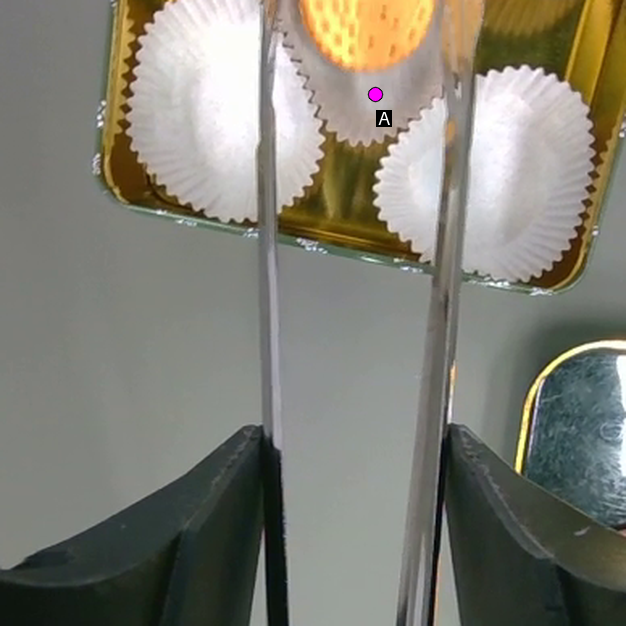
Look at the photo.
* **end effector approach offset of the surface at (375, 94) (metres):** 0.128
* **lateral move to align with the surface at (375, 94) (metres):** right: 0.006
